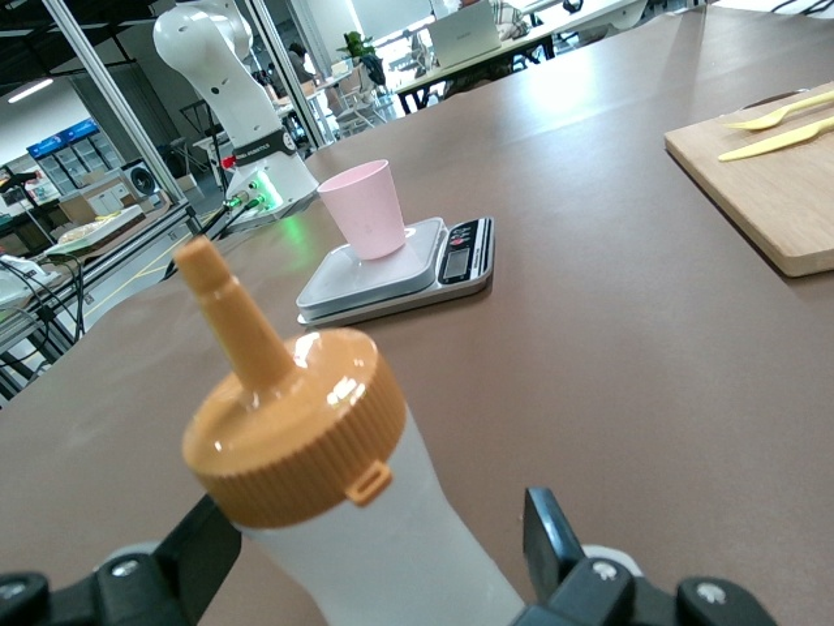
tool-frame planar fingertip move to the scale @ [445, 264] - 3.8 cm right, then 7.1 cm up
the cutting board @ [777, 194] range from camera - 39.2 cm
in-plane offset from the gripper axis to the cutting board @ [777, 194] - 29.3 cm right, then 12.7 cm up
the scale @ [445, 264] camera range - 49.4 cm
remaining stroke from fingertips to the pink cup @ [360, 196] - 33.2 cm
